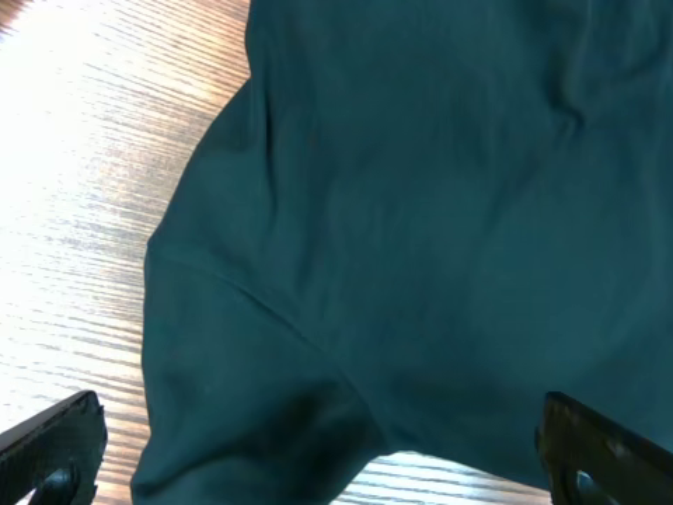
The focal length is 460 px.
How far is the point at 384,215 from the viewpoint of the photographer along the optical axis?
0.271m

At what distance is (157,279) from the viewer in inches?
9.29

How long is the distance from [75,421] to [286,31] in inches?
8.52

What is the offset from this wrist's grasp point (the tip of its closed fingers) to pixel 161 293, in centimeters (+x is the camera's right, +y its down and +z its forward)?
(-8.9, -1.2, 14.2)

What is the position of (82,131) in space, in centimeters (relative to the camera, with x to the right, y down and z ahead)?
(-12.5, -5.9, 21.8)

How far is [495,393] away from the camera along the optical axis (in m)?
0.312

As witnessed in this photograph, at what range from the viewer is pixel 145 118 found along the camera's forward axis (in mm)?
226

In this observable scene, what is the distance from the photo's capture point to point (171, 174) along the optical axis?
0.233 m

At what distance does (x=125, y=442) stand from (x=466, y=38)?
0.991 ft

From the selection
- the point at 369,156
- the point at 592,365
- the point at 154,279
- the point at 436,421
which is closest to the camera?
the point at 154,279

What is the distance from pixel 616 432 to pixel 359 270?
0.200 meters

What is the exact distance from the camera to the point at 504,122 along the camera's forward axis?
286mm

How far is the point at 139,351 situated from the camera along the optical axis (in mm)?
241

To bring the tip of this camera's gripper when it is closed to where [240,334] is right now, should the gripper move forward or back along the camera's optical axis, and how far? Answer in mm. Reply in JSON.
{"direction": "forward", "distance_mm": 156}

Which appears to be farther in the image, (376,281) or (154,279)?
(376,281)

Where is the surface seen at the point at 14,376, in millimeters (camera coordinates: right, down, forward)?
(-163, 63, 224)

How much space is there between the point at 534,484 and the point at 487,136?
0.248 metres

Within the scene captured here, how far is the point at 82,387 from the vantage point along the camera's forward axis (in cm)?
23.5

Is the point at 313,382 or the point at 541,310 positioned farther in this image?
the point at 541,310

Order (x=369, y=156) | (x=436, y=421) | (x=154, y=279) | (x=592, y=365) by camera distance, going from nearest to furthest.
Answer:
(x=154, y=279)
(x=369, y=156)
(x=436, y=421)
(x=592, y=365)

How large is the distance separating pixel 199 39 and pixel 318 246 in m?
0.124

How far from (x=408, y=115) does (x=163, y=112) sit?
0.446ft

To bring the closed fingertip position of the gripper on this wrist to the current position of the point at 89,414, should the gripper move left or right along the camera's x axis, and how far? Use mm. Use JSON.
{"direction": "left", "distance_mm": 46}

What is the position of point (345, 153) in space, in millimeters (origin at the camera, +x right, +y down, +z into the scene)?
(5, -56, 258)

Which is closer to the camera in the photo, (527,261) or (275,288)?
(275,288)

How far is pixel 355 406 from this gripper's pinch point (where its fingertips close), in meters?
0.195

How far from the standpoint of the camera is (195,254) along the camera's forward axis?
0.239 metres
